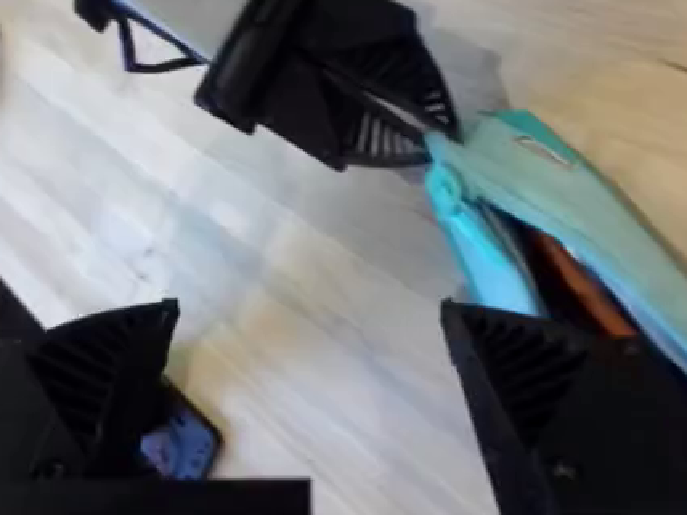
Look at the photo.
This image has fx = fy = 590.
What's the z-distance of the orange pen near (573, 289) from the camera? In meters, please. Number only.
0.308
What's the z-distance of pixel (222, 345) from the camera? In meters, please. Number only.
0.492
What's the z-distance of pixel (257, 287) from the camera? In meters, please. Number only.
0.473
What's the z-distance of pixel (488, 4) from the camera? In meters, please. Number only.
0.377
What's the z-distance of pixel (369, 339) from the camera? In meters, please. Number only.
0.418
